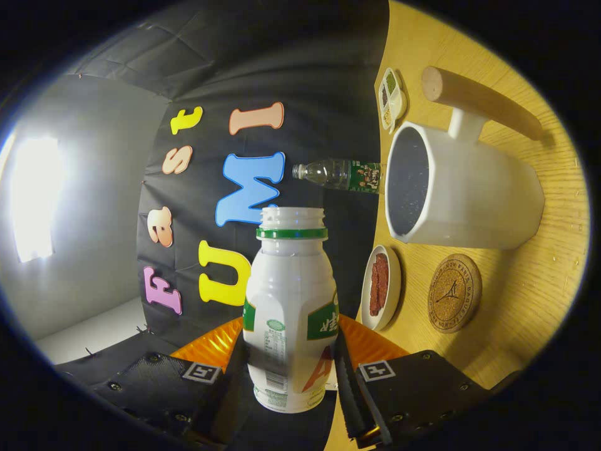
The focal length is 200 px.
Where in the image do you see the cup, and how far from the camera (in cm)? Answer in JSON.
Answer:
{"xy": [463, 188], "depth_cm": 7.9}

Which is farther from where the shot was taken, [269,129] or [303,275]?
[269,129]

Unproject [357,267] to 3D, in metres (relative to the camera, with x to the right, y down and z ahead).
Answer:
(0.207, 0.174, 0.712)

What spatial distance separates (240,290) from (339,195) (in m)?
0.601

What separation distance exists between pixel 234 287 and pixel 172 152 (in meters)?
0.877

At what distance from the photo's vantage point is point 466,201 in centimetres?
8.0

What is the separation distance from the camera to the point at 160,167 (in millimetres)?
918

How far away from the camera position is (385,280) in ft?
1.173

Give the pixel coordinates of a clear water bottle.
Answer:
[338, 174]

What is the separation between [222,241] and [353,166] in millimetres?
682

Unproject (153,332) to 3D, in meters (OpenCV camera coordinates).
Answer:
(-0.979, 0.805, 0.916)

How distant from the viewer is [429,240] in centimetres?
9.8

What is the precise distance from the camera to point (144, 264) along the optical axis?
3.156ft

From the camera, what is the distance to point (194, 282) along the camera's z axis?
2.849 feet

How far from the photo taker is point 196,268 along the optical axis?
2.844ft

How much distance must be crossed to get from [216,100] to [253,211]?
0.725 meters

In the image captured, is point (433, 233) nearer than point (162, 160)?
Yes

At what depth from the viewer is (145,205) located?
95.2cm

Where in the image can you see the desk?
(538,287)

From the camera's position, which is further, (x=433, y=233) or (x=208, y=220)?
(x=208, y=220)

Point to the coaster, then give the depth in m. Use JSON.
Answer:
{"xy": [454, 293], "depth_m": 0.170}

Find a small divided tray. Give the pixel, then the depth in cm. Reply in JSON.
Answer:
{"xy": [392, 99], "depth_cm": 34.9}
